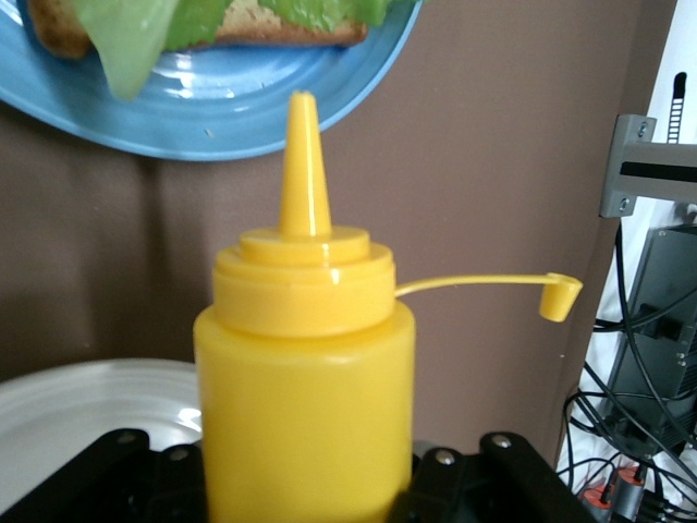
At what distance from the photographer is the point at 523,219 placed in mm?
300

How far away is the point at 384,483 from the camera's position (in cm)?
8.8

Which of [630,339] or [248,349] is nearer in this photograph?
[248,349]

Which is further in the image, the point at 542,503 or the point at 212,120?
the point at 212,120

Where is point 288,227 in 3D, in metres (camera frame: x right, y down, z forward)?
(-0.013, -0.007, 0.087)

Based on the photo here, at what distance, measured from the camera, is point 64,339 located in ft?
0.550

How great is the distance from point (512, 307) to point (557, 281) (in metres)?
0.214

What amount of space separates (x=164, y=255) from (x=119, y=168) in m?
0.039

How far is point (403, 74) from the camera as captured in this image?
217 mm

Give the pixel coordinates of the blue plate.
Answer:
(252, 109)

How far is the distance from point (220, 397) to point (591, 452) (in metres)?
0.543

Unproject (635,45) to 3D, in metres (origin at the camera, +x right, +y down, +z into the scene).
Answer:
(0.211, -0.162, 0.311)

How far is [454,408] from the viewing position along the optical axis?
31.9 cm

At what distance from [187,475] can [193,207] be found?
114 millimetres

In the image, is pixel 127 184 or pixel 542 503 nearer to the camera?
pixel 542 503

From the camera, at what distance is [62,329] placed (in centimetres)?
16.6

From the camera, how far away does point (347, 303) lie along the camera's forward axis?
3.18 inches

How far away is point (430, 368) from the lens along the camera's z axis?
0.292 meters

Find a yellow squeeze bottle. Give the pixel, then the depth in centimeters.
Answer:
[306, 404], 7.8 centimeters
